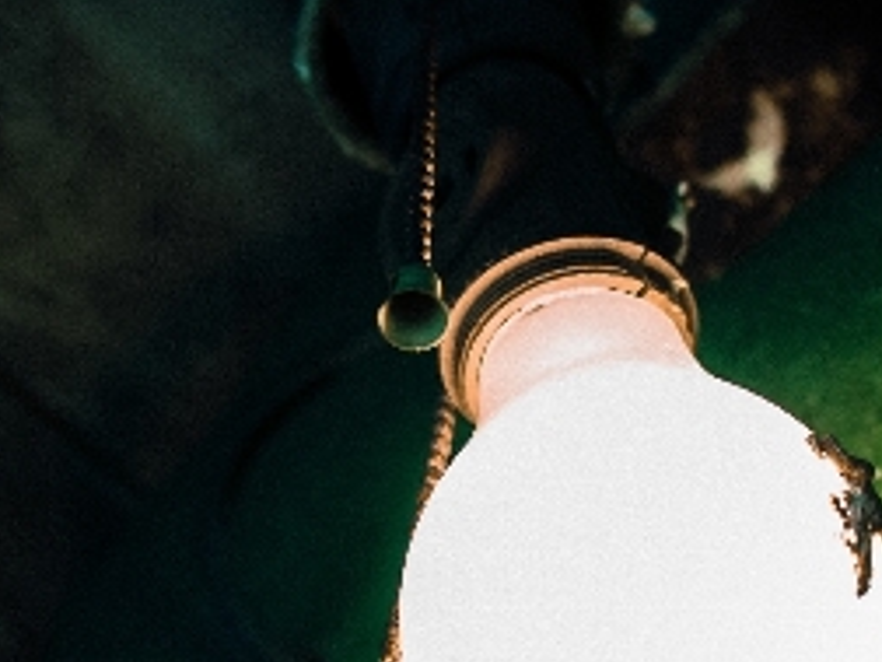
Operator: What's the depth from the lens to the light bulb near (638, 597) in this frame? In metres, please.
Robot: 0.21 metres.
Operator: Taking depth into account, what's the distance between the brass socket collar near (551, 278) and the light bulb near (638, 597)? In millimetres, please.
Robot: roughly 64 millimetres
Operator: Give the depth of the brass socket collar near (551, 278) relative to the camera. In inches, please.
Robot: Depth: 10 inches.
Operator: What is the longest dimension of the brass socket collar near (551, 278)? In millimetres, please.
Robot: Approximately 35 millimetres.
